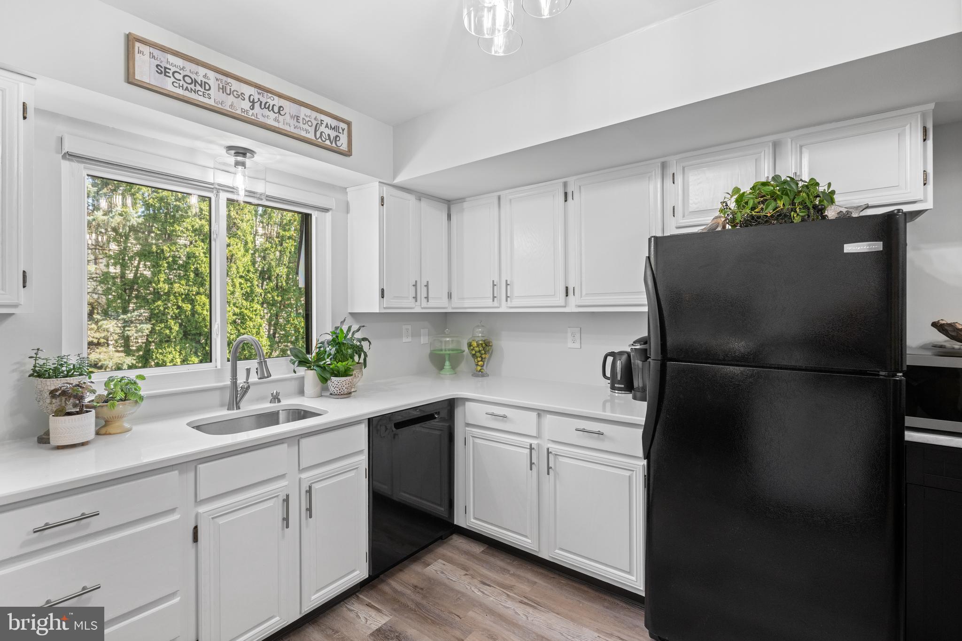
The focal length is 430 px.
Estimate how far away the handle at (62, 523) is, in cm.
118.3
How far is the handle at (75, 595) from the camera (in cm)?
118.2
